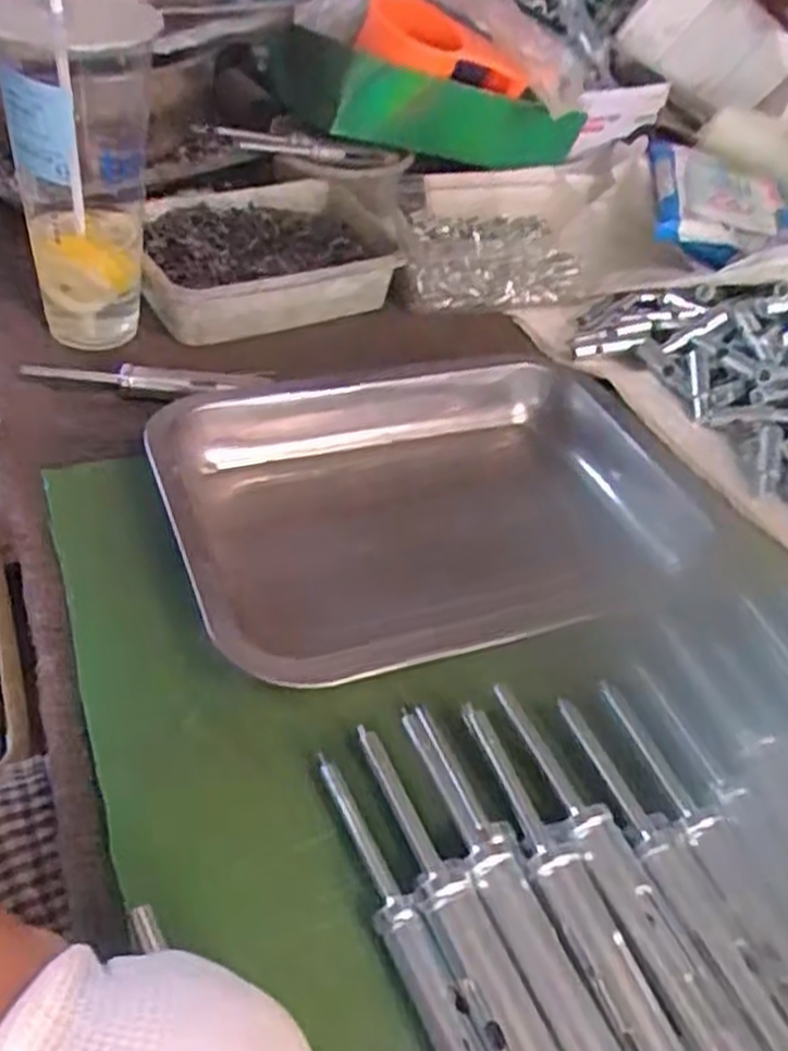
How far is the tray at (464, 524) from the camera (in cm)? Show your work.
Opposite edges: (205, 630), (703, 506)
Actual size ≈ 25.9 cm
Apparent size = √((703 − 205)² + (630 − 506)²) = 513 px
Focal length ≈ 870 px
Depth = focal length × actual size ÷ apparent size = 870 × 25.9 ÷ 513 = 43.9 cm
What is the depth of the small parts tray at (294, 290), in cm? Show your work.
Opposite edges: (142, 280), (398, 243)
Actual size ≈ 17.8 cm
Apparent size = √((398 − 142)² + (280 − 243)²) = 259 px
Depth = focal length × actual size ÷ apparent size = 870 × 17.8 ÷ 259 = 59.8 cm
